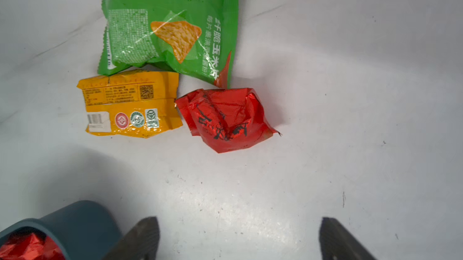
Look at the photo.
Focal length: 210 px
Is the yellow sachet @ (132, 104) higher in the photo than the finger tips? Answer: Yes.
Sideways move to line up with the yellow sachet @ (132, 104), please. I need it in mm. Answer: 106 mm left.
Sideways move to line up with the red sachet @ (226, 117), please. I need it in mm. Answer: 14 mm left.
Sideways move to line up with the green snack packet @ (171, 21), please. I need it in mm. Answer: 59 mm left.
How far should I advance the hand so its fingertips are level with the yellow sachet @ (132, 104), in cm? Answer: 11.9 cm.
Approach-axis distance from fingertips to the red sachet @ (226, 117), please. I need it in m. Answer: 0.094 m.
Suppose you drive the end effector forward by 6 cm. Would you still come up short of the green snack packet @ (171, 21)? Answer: Yes.
